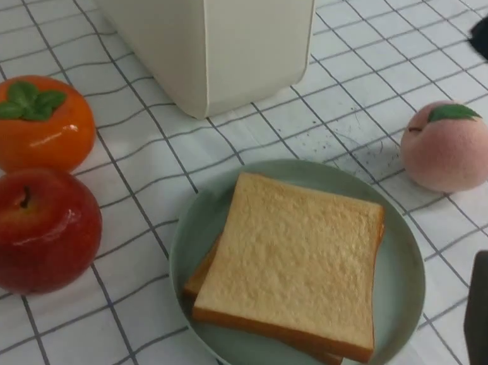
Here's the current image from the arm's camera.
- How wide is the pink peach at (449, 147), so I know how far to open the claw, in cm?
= 7.1
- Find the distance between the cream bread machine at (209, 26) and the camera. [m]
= 0.413
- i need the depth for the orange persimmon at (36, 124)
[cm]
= 40.5
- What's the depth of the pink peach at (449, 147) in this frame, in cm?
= 43.3
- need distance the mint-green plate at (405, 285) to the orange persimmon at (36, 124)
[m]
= 0.288
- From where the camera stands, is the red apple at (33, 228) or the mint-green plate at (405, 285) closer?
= red apple
